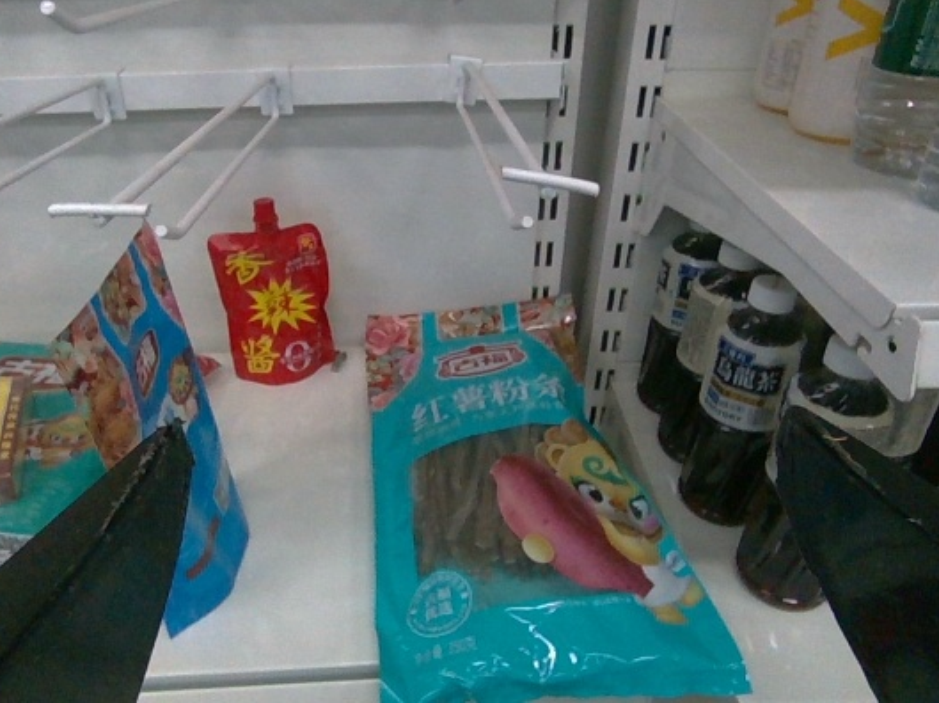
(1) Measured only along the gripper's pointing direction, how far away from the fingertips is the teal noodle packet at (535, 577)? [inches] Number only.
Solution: 7.9
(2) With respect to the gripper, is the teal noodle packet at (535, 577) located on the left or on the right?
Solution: right
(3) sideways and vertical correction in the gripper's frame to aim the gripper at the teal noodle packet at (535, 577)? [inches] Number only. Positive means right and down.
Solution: [2.5, 11.3]
